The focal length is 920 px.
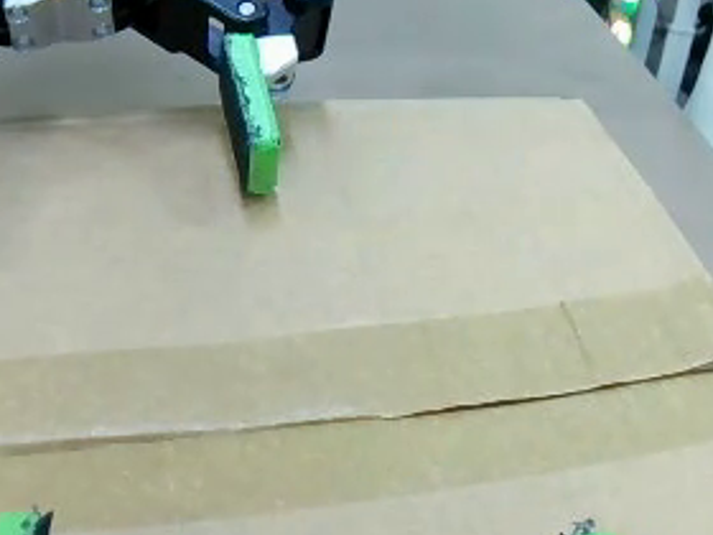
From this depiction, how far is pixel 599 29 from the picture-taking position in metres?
0.609

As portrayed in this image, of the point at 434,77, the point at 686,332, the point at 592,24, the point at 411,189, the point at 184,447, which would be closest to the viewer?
the point at 184,447

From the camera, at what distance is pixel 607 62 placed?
0.571 metres

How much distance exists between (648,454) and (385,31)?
43.2 cm

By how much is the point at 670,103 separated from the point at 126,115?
37.6 cm

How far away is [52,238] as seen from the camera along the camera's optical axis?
0.220m

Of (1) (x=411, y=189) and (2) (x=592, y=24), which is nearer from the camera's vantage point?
(1) (x=411, y=189)

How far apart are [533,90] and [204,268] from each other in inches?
14.03

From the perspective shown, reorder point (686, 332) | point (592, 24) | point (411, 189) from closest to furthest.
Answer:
point (686, 332) → point (411, 189) → point (592, 24)

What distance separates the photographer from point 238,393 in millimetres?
186

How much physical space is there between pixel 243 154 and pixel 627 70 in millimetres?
402

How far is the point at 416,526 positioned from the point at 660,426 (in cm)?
6.0

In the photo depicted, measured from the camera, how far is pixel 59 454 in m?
0.169

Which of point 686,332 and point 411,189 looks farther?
point 411,189

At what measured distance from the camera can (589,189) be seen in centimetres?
25.4

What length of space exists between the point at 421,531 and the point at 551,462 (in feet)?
0.104

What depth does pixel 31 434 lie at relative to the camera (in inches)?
6.77

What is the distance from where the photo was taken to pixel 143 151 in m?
0.252

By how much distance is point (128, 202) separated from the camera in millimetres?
234

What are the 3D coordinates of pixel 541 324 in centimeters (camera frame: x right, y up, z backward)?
(4.3, -1.3, -20.9)

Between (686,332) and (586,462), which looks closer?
(586,462)

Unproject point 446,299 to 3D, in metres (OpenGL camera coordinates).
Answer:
(0.021, -0.007, -0.214)

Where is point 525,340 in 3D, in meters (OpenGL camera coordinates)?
(0.038, -0.016, -0.205)
